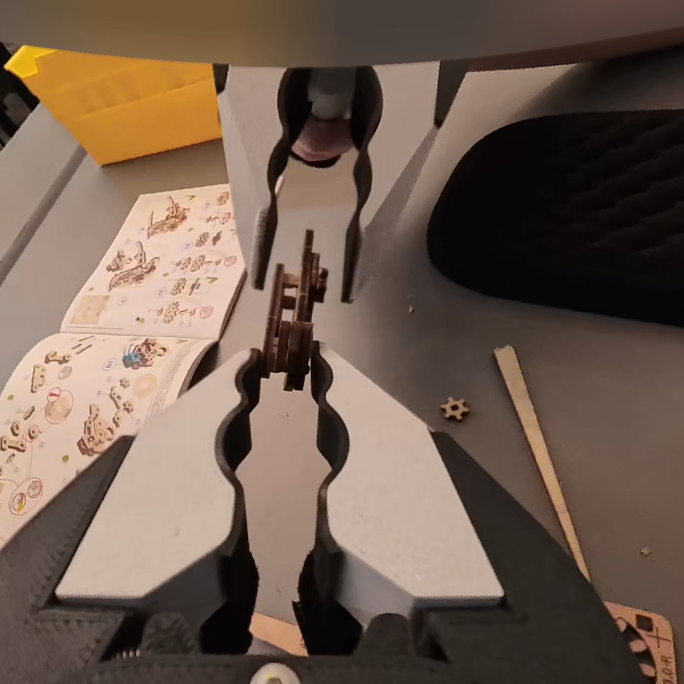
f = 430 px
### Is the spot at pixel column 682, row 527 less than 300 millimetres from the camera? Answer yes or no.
Yes

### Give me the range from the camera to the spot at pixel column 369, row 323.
251 millimetres

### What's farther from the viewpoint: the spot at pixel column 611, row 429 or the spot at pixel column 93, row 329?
The spot at pixel column 93, row 329

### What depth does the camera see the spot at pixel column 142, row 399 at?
234 millimetres

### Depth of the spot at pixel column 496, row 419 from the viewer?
203 millimetres

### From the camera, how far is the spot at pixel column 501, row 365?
214 millimetres

